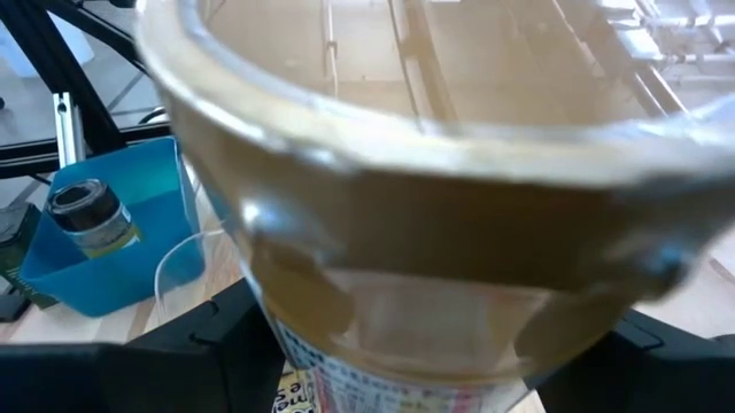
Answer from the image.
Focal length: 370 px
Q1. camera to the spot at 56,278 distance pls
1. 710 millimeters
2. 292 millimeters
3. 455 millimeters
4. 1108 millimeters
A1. 2

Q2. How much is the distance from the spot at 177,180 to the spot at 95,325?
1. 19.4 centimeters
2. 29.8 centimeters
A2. 1

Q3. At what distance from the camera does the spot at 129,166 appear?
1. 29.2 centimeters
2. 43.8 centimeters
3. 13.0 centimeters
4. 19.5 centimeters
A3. 2

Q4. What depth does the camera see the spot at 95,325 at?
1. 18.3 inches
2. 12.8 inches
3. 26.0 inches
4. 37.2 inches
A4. 2

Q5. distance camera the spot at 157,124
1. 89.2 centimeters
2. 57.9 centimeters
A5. 2

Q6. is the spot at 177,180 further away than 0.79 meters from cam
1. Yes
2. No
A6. 2

